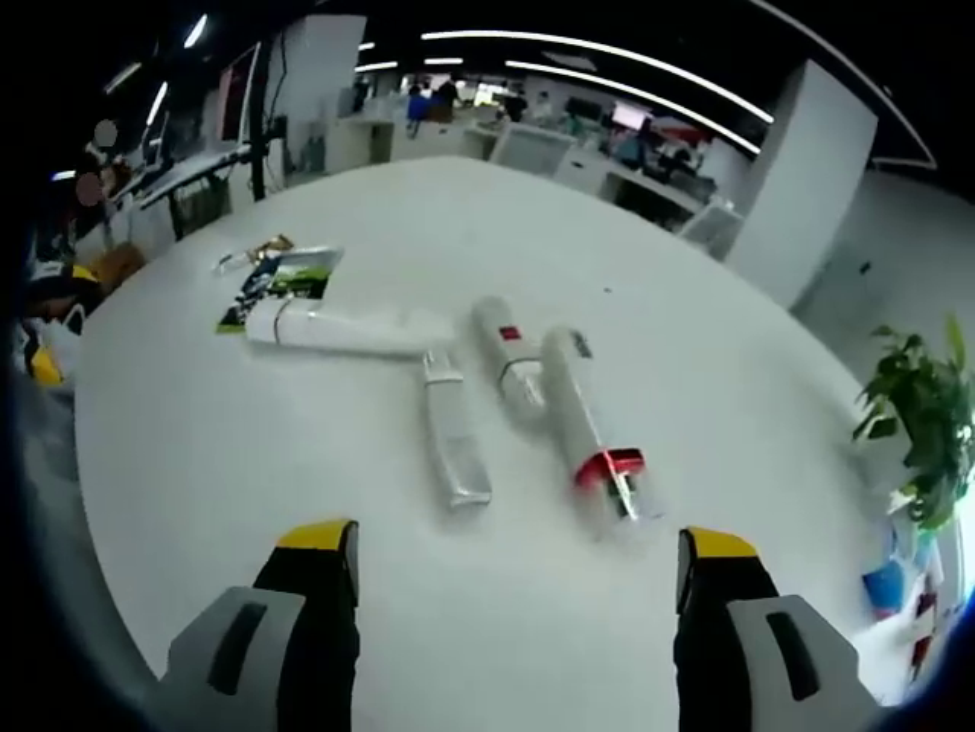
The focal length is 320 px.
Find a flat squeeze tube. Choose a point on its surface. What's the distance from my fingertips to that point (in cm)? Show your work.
Where the fingertips would meet: pixel (532, 511), depth ≈ 12.8 cm
Flat squeeze tube: pixel (454, 439), depth ≈ 17.9 cm
Forward = object depth - fingertip depth = 17.9 - 12.8 = 5.1 cm
Right of the fingertips ≈ -4.0 cm
Down from the fingertips ≈ -2.1 cm
Total distance = sqrt(forward^2 + right^2 + down^2) = sqrt(5.1^2 + (-4.0)^2 + (-2.1)^2) = 6.8 cm
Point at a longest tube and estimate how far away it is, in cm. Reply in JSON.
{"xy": [340, 328], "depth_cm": 23.1}
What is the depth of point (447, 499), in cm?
18.2
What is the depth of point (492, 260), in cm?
39.3
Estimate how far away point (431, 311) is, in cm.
29.6
